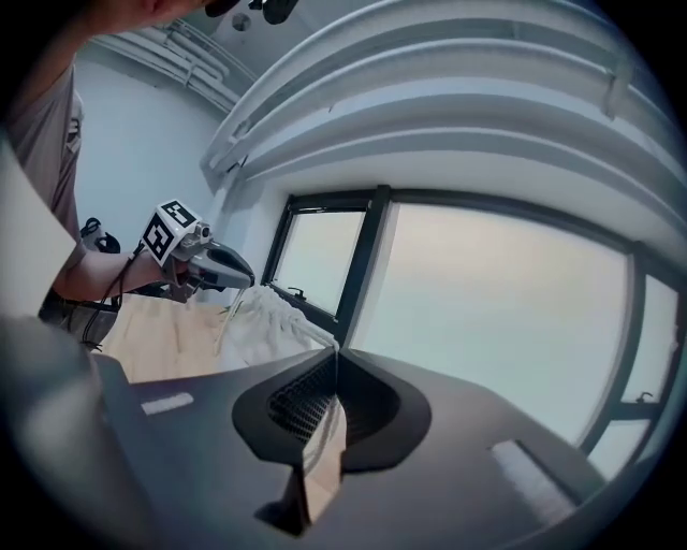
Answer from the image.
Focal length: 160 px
The depth at the spot at pixel (342, 213) is 106.6 centimetres.
Between the spot at pixel (217, 280) and the spot at pixel (309, 124), the one lying at greater depth is the spot at pixel (309, 124).
The distance between the lens and the spot at pixel (235, 216) is 144.3 centimetres.
The segment joining the spot at pixel (235, 216) and the spot at pixel (342, 213) has a length of 117.6 centimetres.
